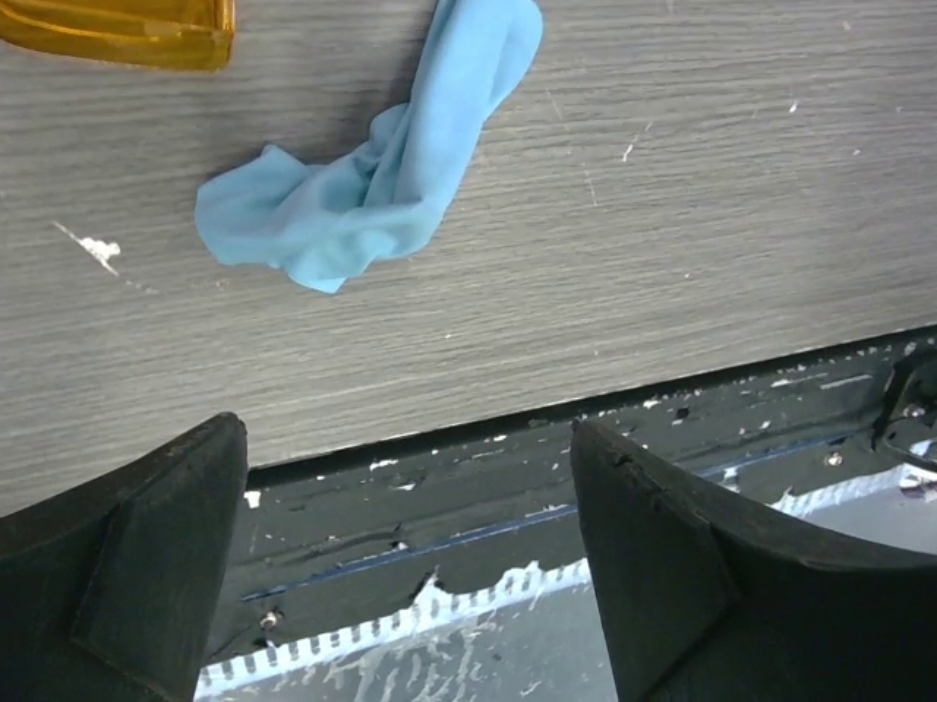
How far would my fingertips travel in a straight line to get to the light blue cloth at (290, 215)? -> 0.075 m
